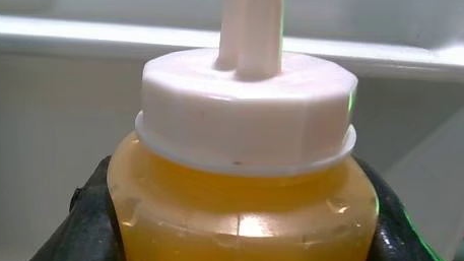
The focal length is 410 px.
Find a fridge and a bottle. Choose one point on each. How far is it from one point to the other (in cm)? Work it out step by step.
Fridge: at (16, 26), depth ≈ 17.6 cm
Bottle: at (244, 201), depth ≈ 5.8 cm
Offset in the image plane ≈ 10.6 cm
Depth offset = 17.6 - 5.8 = 11.8 cm
Straight-line distance = √(offset in the image plane² + depth offset²) = √(10.6² + 11.8²) = 15.9 cm
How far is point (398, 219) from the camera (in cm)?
6.5
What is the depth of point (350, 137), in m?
0.07
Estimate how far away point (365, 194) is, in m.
0.07
